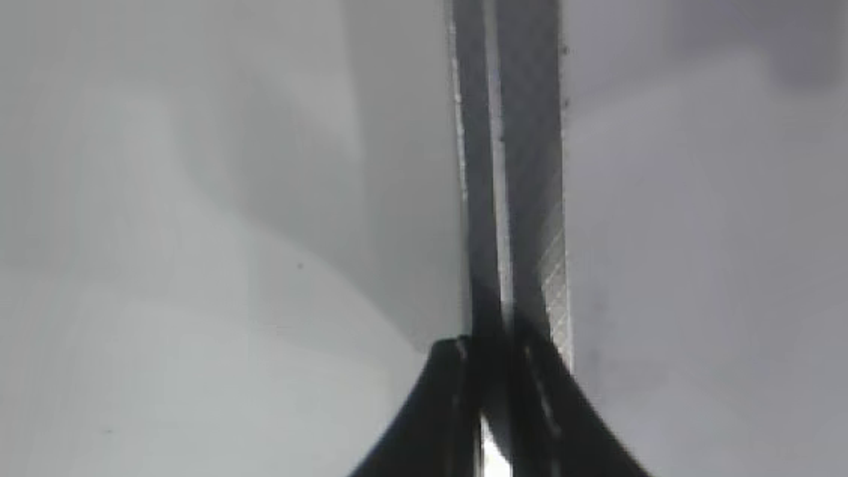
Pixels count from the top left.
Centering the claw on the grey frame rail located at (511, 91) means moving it 0 centimetres right and 5 centimetres up.
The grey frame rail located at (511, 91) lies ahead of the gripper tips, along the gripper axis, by 1 centimetre.
